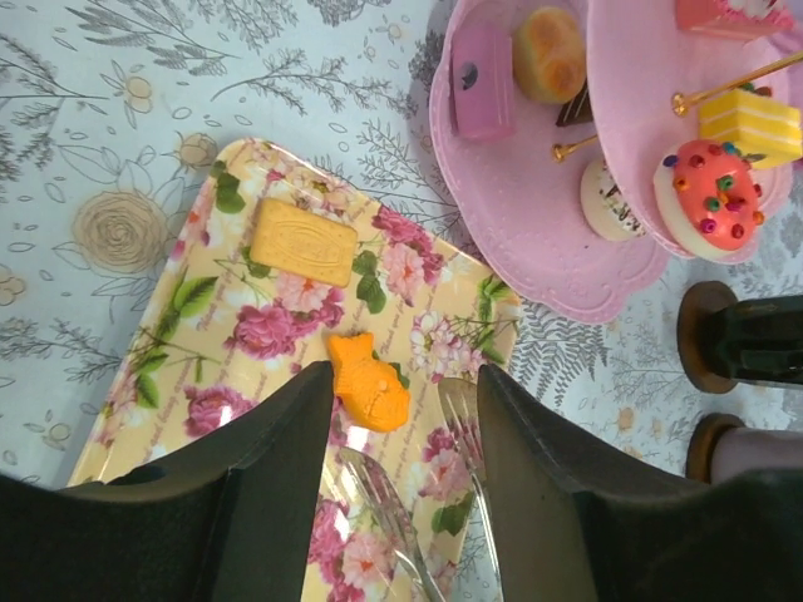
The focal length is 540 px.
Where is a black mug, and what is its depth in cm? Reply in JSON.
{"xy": [793, 341], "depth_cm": 41.9}
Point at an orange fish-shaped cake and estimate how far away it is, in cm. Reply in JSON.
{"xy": [369, 388], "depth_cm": 29.0}
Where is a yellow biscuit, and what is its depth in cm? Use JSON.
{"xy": [303, 243], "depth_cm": 28.6}
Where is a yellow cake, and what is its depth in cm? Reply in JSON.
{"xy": [745, 119], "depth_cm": 31.4}
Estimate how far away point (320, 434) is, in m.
0.13
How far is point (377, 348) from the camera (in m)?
0.31
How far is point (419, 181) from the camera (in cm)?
34.5
